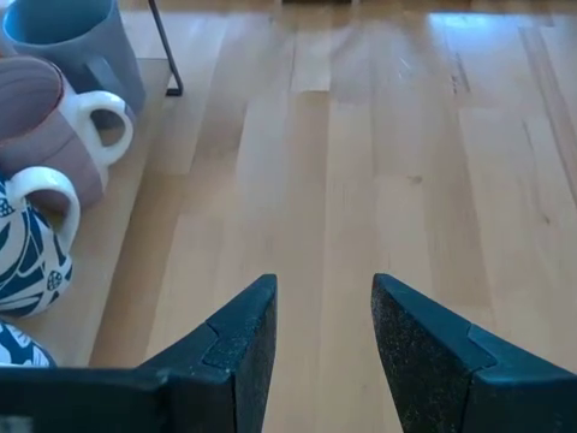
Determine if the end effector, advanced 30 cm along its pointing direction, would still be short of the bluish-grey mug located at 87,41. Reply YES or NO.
NO
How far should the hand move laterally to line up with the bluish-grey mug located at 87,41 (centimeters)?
16.3 left
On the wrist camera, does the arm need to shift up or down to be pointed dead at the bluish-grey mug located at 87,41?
up
